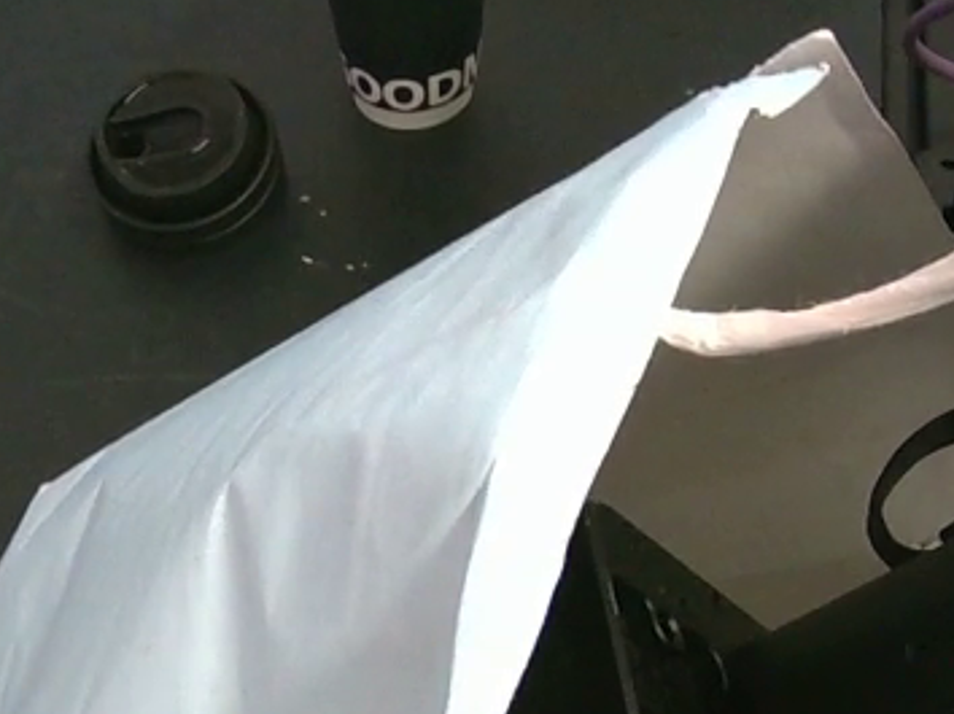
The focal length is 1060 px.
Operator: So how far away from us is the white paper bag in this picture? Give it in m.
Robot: Around 0.137 m
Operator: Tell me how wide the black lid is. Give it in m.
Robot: Around 0.083 m
